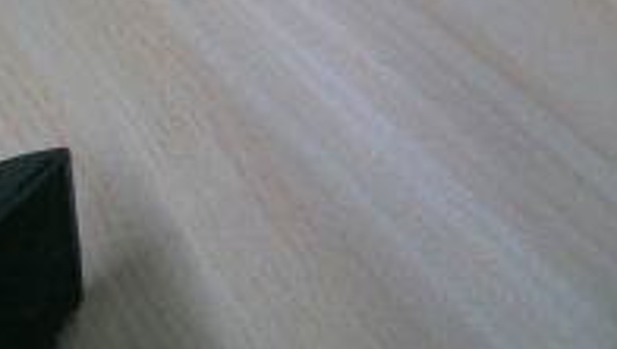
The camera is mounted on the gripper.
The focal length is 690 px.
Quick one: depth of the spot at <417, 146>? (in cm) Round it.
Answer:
Approximately 11 centimetres.
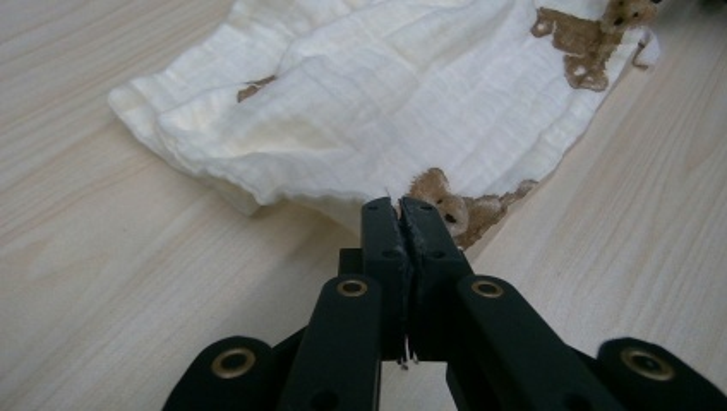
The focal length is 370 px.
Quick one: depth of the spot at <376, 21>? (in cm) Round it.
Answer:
Approximately 21 centimetres.
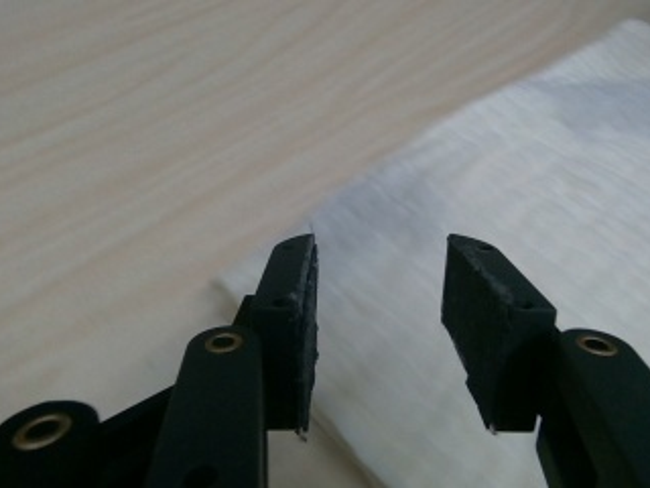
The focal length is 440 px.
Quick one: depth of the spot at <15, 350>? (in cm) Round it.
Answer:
Approximately 15 centimetres.
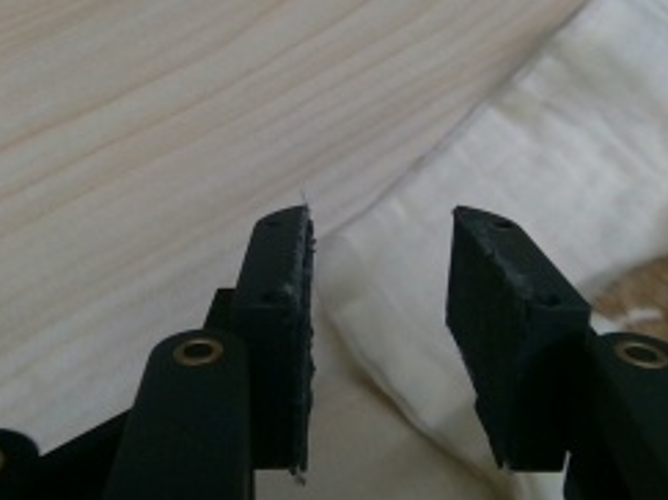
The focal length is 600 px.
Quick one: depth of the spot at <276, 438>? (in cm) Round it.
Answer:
Approximately 8 centimetres.
